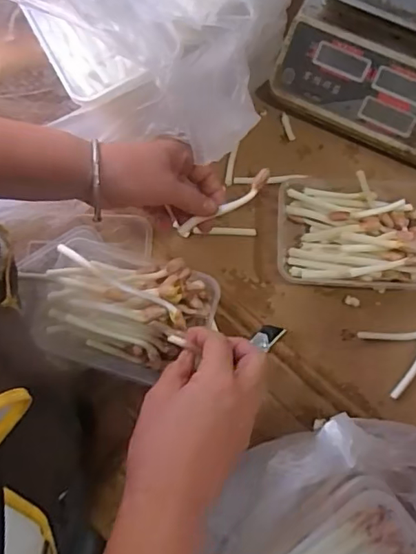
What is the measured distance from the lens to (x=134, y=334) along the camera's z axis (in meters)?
0.507

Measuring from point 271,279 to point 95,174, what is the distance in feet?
0.750

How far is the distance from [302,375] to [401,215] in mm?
195

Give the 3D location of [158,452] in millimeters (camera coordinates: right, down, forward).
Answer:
(-30, 108, 349)

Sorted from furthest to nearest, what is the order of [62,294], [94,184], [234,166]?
[234,166]
[62,294]
[94,184]

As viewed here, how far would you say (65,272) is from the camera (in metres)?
0.504

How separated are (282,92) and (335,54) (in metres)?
0.075

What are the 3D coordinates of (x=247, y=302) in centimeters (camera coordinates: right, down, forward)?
(4.3, 2.2, 54.2)

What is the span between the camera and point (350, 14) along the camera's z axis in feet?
1.642

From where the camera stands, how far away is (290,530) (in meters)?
0.373

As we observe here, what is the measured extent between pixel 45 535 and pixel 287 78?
18.58 inches

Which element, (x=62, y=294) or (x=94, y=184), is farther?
(x=62, y=294)

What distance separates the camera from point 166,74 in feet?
1.085

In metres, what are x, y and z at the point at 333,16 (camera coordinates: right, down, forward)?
(0.138, -0.287, 0.508)

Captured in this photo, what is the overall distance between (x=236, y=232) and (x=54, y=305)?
0.200m

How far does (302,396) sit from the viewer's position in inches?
20.28

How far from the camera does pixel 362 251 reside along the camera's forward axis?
507 millimetres

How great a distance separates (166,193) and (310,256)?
7.05 inches

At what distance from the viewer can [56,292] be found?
0.503 metres

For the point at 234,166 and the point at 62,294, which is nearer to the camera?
the point at 62,294

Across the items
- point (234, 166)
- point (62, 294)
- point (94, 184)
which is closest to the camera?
point (94, 184)

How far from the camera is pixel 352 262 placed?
0.506 metres
